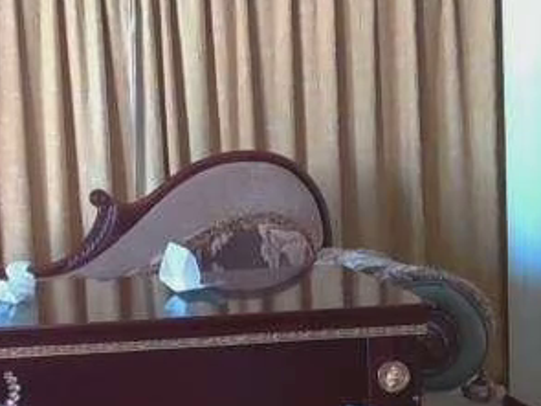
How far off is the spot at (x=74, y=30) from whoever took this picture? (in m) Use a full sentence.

The distance between the lens and the spot at (x=74, y=30) is 2.98 m.

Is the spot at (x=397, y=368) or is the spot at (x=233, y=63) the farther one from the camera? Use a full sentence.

Depth comparison of the spot at (x=397, y=368) and the spot at (x=233, y=63): the farther is the spot at (x=233, y=63).

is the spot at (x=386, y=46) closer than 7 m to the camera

Yes.

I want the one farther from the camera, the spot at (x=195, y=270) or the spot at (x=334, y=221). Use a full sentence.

Of the two, the spot at (x=195, y=270) and the spot at (x=334, y=221), the farther is the spot at (x=334, y=221).

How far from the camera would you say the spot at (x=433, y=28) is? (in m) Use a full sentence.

The distance from the camera to the spot at (x=433, y=28) is 3.31 m.

